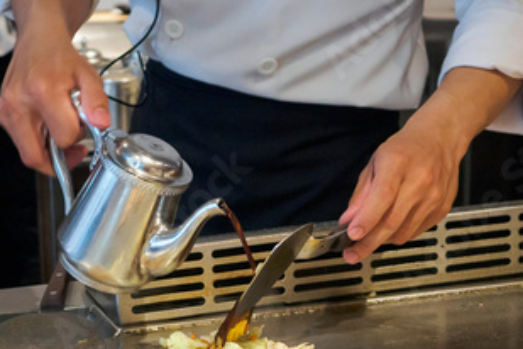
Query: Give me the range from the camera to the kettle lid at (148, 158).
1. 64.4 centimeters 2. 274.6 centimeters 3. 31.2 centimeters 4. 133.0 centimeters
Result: 4. 133.0 centimeters
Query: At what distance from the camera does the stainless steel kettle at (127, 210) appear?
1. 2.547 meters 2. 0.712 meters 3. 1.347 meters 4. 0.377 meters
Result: 3. 1.347 meters
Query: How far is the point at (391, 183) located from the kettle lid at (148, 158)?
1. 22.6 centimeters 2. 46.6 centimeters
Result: 1. 22.6 centimeters
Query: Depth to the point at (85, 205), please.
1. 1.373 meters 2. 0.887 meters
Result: 1. 1.373 meters
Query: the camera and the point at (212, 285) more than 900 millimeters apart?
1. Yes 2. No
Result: 1. Yes
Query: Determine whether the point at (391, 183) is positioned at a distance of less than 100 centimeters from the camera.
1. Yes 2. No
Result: 2. No
